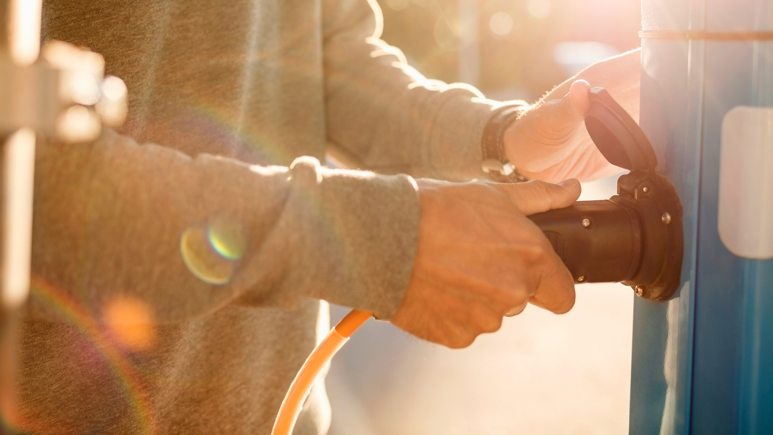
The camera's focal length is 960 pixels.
- Which of the sweatshirt sleeve at x=213, y=233 and the wristwatch is at the front, depth-wise?
- The sweatshirt sleeve
